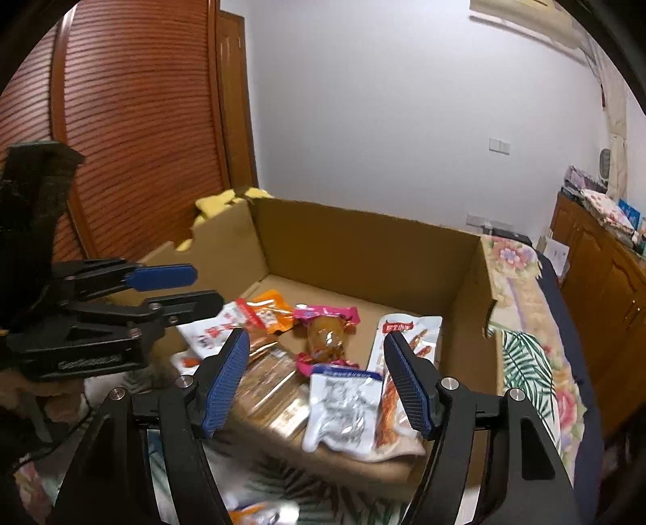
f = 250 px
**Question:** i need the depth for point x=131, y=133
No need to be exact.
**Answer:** It's about 564 millimetres away.

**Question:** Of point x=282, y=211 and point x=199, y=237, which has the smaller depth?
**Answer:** Closer: point x=199, y=237

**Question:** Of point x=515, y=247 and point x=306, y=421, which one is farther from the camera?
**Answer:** The farther one is point x=515, y=247.

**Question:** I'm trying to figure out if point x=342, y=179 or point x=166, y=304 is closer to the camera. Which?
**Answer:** Point x=166, y=304 is closest.

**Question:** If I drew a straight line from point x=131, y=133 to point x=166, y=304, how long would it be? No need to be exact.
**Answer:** It's about 830 millimetres.

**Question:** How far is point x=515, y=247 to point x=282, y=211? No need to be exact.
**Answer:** Close to 1117 millimetres.

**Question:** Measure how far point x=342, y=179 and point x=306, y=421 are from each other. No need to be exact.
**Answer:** Looks like 1907 millimetres.

